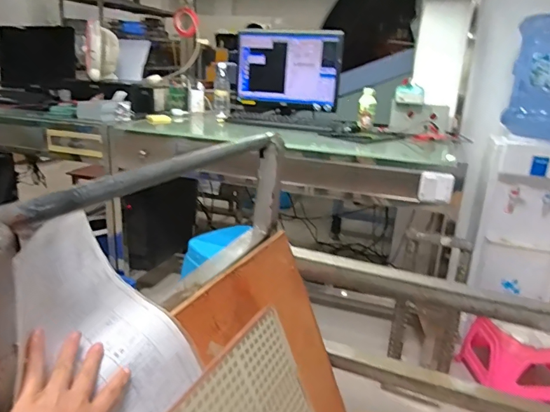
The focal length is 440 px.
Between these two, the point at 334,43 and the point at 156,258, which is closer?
the point at 334,43

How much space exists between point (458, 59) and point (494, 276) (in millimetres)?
847

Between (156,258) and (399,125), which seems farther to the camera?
(156,258)

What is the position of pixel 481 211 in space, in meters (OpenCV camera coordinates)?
(0.747, 0.018, 1.603)

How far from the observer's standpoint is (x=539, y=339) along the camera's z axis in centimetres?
137.5

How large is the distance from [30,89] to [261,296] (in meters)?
1.99

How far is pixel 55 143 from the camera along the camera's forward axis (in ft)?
5.60

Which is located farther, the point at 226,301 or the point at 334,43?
the point at 334,43

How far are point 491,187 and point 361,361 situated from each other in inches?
36.82

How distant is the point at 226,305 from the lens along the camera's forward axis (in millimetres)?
699

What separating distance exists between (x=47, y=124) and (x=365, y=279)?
146.3 cm

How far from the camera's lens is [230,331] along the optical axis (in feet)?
2.25

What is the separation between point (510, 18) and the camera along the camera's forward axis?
170.7 centimetres

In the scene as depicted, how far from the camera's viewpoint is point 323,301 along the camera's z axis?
211.5cm

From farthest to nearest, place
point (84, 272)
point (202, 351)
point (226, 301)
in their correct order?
point (226, 301), point (202, 351), point (84, 272)

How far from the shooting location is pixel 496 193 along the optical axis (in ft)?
5.01

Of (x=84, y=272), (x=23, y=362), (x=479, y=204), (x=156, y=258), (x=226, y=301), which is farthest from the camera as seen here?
(x=156, y=258)

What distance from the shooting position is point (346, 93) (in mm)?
2117

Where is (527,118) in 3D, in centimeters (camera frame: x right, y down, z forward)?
(85.2, -29.6, 149.1)

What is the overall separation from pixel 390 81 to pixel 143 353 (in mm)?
1898

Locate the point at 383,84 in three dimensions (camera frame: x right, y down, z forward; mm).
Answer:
(524, -586, 2127)

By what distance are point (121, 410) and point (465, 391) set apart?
2.182ft

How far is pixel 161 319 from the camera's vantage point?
568mm
